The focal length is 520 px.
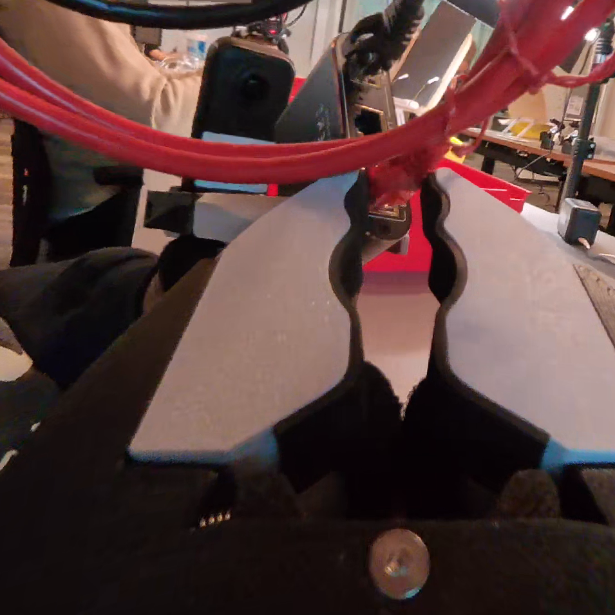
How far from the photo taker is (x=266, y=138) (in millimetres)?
277

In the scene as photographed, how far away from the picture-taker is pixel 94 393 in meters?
0.08

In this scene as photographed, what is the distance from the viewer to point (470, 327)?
80 mm

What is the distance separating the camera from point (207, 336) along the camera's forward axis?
0.279ft

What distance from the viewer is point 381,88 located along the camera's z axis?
0.15 m

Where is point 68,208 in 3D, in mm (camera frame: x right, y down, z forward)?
(-461, -215, 1110)

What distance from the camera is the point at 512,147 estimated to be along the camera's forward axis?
8.572 feet

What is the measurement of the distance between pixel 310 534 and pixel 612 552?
0.03m

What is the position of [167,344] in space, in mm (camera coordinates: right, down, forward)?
(-20, 4, 85)

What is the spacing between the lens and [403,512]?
0.25 metres

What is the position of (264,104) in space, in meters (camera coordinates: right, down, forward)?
(-0.022, -0.110, 0.266)

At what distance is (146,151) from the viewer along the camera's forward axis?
112 millimetres

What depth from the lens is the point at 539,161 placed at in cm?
252.1
